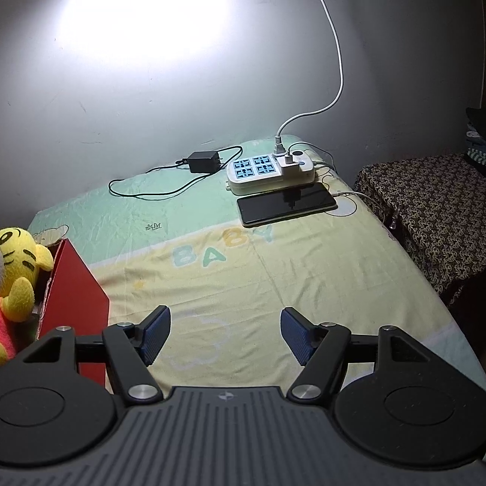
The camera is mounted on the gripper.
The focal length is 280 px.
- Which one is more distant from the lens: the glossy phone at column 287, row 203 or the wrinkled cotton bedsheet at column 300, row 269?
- The glossy phone.
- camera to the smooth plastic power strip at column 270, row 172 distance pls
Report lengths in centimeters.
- About 51.3 cm.
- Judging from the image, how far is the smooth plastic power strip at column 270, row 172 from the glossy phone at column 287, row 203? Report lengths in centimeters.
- About 7.9 cm.
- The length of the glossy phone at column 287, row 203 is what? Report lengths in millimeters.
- About 167 mm.
